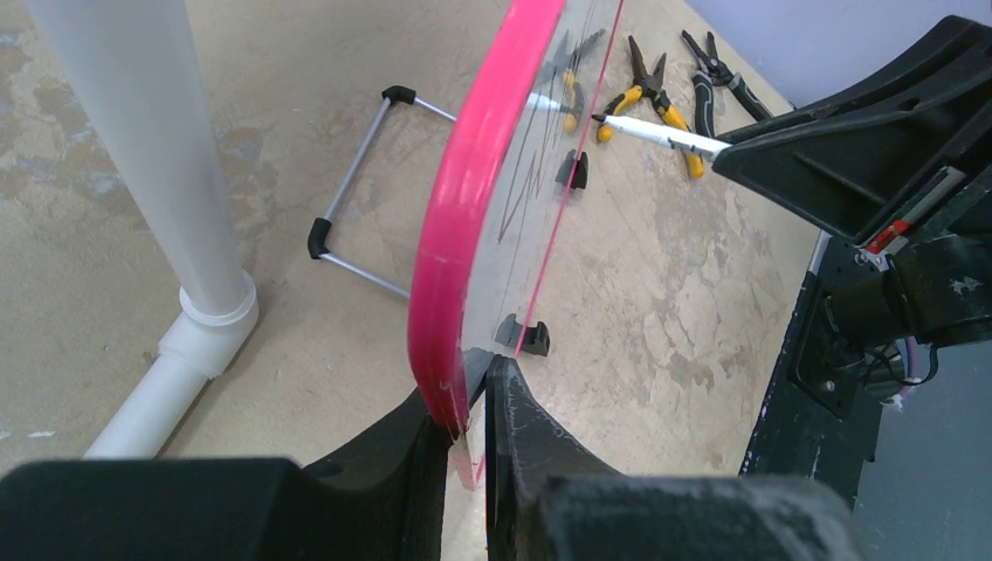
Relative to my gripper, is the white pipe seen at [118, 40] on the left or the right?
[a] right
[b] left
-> b
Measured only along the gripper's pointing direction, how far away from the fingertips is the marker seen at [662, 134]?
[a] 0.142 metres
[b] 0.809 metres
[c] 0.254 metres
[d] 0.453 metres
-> a
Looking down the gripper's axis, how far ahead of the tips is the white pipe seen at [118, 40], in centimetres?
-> 1.8 centimetres
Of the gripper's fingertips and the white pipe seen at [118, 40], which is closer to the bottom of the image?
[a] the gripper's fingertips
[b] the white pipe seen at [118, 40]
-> a
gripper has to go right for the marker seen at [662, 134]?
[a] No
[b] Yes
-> b
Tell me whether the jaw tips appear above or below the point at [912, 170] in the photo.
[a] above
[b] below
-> b
